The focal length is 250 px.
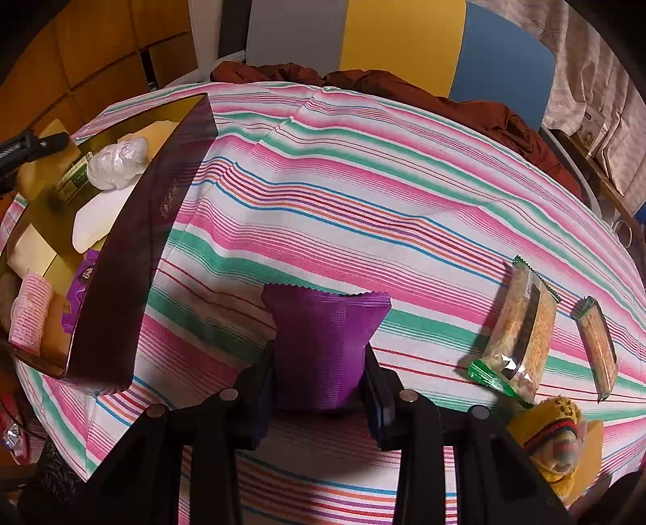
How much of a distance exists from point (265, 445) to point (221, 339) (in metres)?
0.061

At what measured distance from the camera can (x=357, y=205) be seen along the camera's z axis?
0.581 ft

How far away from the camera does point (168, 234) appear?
6.11 inches

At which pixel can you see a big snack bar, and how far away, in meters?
[521, 327], 0.117 meters

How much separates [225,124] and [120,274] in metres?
0.220

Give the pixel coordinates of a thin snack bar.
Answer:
[598, 347]

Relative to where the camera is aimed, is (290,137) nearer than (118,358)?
No

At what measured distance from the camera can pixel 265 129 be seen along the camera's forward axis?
8.87 inches

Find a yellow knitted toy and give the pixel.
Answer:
(557, 440)

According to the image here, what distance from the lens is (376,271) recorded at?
15.1 cm

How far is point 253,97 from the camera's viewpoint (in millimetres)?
280

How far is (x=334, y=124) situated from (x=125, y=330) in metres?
0.277

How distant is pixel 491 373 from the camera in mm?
110

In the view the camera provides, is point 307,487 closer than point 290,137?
Yes

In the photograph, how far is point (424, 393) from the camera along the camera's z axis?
0.382ft

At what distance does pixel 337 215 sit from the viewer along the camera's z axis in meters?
0.171

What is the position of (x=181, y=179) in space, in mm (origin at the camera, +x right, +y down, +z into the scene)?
(-109, -81, 164)

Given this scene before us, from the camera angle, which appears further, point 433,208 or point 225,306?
point 433,208

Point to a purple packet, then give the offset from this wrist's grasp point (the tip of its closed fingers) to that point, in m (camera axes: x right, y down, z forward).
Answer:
(327,323), offset (0.003, -0.020, -0.035)

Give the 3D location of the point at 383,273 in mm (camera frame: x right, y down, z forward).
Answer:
(41, -5, 150)

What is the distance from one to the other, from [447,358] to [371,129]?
0.243 meters
